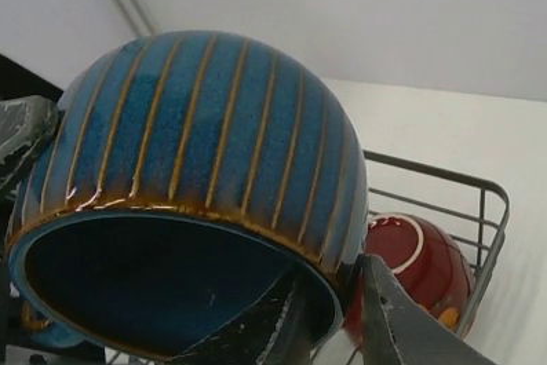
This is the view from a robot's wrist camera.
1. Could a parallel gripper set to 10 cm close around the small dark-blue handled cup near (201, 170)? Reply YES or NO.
YES
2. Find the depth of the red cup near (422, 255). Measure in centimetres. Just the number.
37.0
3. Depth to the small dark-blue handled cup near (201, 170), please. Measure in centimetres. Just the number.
10.8
